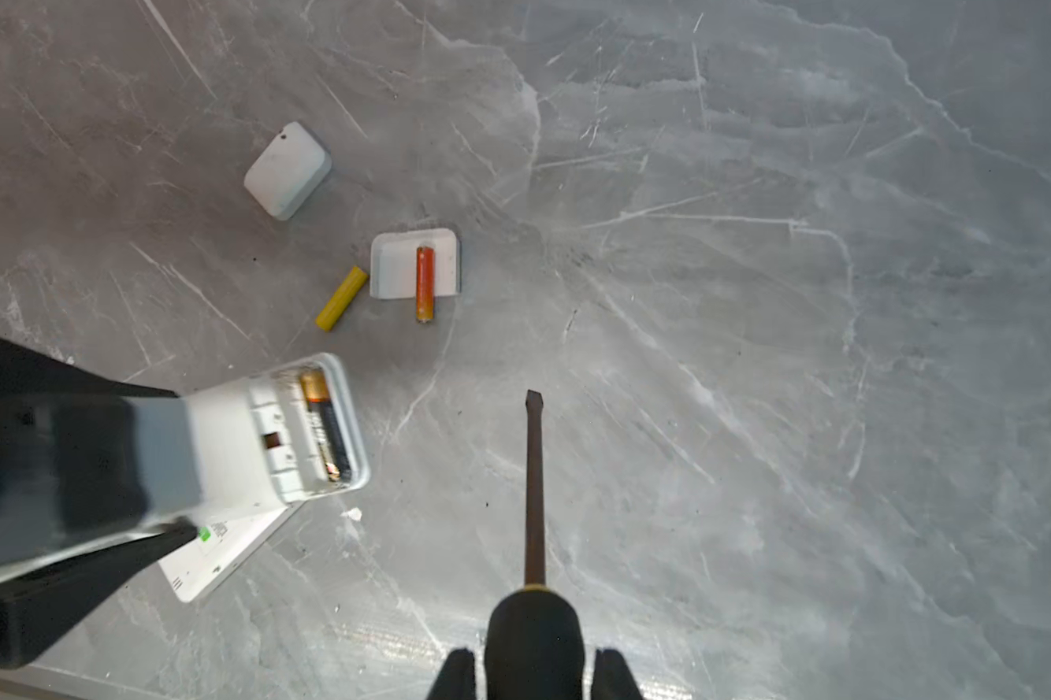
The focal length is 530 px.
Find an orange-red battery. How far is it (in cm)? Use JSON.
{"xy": [424, 283], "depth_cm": 31.9}
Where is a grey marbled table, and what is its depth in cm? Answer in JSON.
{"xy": [860, 324], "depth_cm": 27.5}
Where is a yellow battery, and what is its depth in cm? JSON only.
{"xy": [342, 298], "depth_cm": 33.1}
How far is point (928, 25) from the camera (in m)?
0.283
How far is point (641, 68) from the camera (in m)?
0.314
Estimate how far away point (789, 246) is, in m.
0.286
